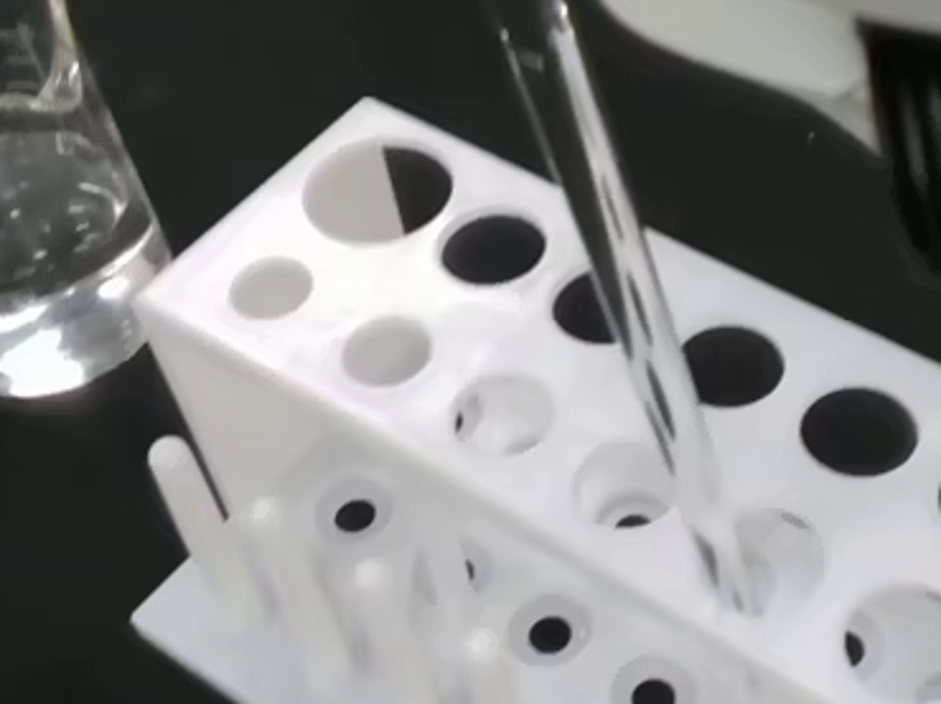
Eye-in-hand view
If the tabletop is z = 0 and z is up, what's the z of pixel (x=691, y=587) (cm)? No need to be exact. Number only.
9
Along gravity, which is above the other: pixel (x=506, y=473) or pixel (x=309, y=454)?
pixel (x=506, y=473)
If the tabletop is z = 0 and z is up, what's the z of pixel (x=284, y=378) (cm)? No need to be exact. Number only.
9
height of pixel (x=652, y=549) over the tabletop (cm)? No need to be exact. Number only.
9
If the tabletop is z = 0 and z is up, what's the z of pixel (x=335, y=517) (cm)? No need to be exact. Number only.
0
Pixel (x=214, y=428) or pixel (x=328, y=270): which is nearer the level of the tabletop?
pixel (x=214, y=428)
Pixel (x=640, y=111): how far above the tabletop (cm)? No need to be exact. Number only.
0
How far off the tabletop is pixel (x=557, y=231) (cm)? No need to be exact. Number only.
9
